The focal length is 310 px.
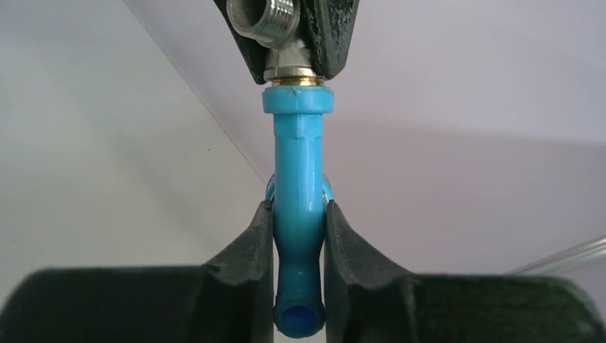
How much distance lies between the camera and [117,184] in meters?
0.434

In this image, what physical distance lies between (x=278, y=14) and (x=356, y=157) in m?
0.659

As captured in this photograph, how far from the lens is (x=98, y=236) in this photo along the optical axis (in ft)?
1.225

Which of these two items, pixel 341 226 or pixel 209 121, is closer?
pixel 341 226

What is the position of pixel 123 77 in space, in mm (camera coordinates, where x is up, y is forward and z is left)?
(172, 560, 334)

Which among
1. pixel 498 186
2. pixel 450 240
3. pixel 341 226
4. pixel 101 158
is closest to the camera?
pixel 341 226

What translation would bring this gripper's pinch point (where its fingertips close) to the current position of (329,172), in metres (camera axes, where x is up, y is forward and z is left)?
(0.015, 0.625, -0.060)

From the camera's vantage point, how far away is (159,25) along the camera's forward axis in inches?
28.62

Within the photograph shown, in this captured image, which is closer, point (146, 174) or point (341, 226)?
point (341, 226)

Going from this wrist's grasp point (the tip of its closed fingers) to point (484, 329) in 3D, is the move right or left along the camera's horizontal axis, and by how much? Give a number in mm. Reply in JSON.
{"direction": "right", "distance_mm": 19}

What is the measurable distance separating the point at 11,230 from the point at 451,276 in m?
0.420

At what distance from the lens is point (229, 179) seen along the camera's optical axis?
2.173 feet

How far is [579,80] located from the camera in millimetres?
592

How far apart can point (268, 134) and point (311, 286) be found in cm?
67.5

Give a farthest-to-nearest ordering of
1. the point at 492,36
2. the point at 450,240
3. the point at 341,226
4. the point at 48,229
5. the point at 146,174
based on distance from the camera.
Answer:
1. the point at 450,240
2. the point at 492,36
3. the point at 146,174
4. the point at 48,229
5. the point at 341,226

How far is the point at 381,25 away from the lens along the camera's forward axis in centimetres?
64.0

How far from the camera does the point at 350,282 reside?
6.6cm

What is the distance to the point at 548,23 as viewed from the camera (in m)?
0.570

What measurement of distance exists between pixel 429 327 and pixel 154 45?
813 millimetres

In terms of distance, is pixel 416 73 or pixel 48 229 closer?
pixel 48 229

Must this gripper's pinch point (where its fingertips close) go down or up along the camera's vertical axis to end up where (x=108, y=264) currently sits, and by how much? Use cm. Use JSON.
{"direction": "down", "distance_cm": 9.4}

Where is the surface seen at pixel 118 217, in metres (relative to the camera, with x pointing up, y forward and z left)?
(-0.062, 0.409, 0.250)

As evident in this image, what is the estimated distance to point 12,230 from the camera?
0.309 m

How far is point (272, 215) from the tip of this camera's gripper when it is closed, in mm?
28

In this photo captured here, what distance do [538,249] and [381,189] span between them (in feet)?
1.326

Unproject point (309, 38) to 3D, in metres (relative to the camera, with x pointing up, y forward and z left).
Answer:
(0.047, 0.107, -0.001)

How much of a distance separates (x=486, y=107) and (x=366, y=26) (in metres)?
0.307
